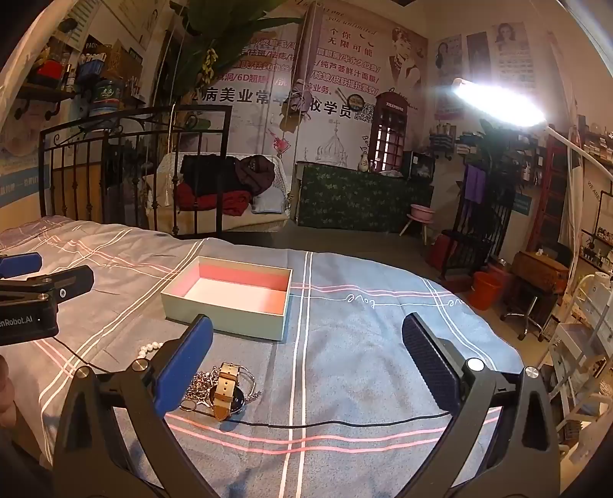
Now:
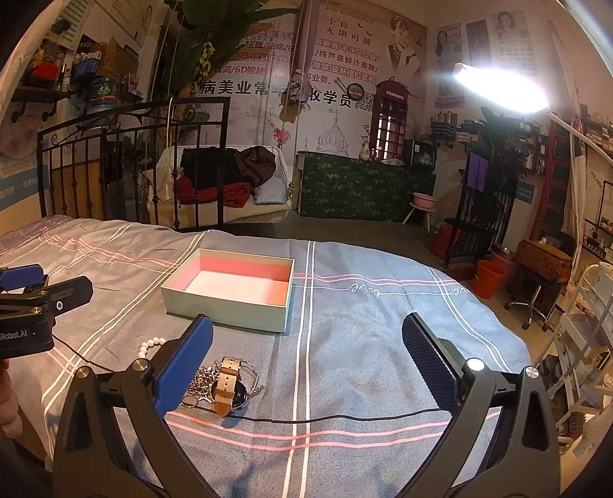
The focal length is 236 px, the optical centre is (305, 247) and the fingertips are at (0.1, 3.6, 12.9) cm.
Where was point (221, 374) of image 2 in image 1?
[220, 379]
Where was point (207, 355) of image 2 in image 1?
[206, 358]
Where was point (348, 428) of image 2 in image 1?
[343, 433]
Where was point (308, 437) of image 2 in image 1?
[304, 442]
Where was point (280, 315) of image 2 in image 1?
[277, 323]
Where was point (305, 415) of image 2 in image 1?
[301, 420]
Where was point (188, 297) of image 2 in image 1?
[187, 304]
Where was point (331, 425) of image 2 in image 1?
[326, 430]
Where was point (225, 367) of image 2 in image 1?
[224, 372]
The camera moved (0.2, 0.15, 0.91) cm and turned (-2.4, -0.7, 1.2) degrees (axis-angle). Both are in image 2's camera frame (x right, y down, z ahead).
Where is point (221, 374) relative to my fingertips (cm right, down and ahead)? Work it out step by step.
Match in image 1: (220, 379)
Lens distortion: too large to triangulate
Depth ~ 18.5 cm
Right of the camera ~ -7.7 cm
Down from the camera ~ 11.8 cm
Offset = (right, down, depth) - fingertips = (-7.7, 11.8, 18.5) - (0.1, 3.6, 12.9) = (-7.8, 8.2, 5.6) cm
If I closed now, would that point be between the fingertips? no
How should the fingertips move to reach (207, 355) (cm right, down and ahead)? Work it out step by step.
Match in image 1: (206, 358)
Lens distortion: too large to triangulate
Depth ~ 26.5 cm
Right of the camera ~ -12.8 cm
Down from the camera ~ 14.1 cm
Offset = (right, down, depth) - fingertips = (-12.8, 14.1, 26.5) - (0.1, 3.6, 12.9) = (-12.9, 10.5, 13.6) cm
If I closed now, would that point be between the fingertips? no
